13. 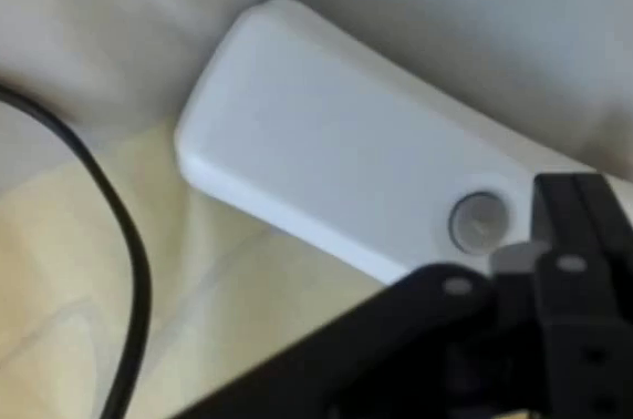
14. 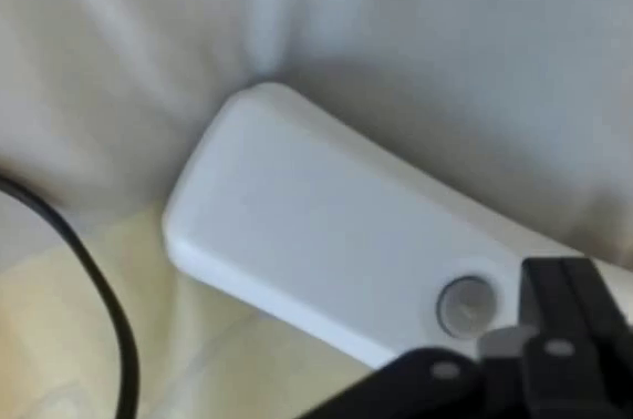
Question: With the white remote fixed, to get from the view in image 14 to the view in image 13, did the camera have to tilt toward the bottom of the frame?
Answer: yes

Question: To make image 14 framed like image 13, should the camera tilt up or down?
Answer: down

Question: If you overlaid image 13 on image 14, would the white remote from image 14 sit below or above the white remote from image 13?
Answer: below

